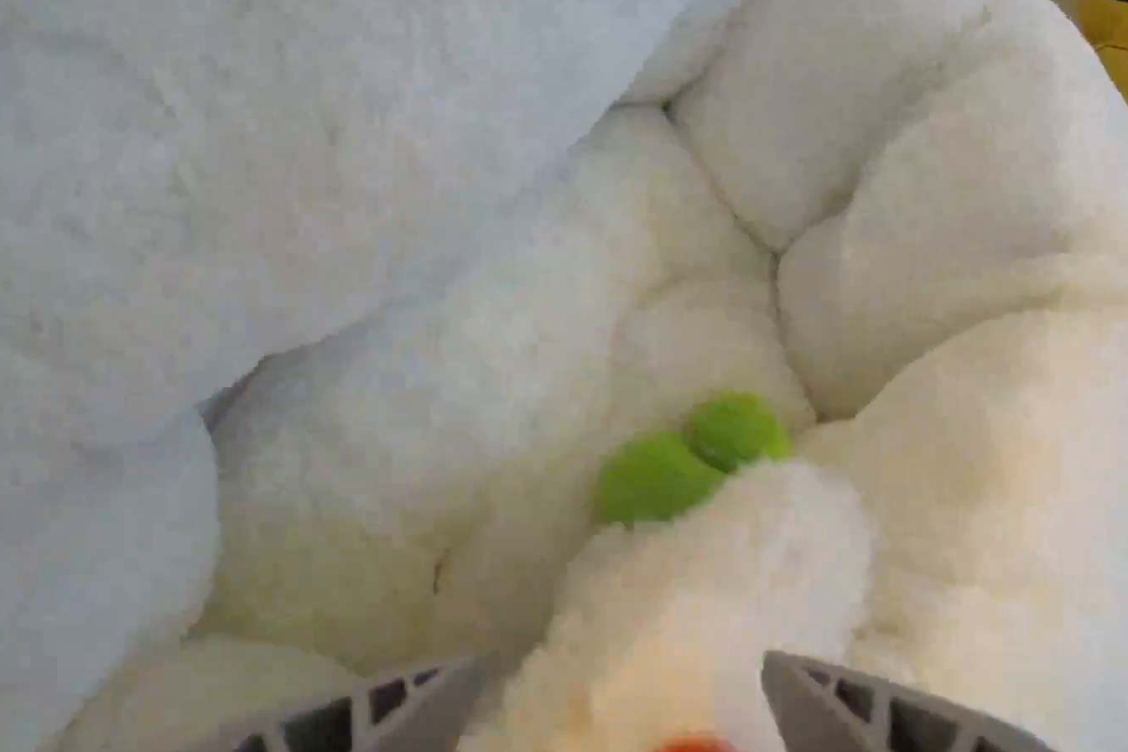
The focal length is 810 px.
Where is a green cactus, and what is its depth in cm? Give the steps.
Location: (693, 469)
Edges: (594, 510), (774, 416)
Apparent size = √((774 - 594)² + (510 - 416)²) = 203 px
Physical size ≈ 7.2 cm
Depth = focal length · physical size / apparent size = 810 · 7.2 / 203 = 28.7 cm
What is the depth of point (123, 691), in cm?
18.0
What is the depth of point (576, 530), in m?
0.301
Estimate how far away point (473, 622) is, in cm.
29.4
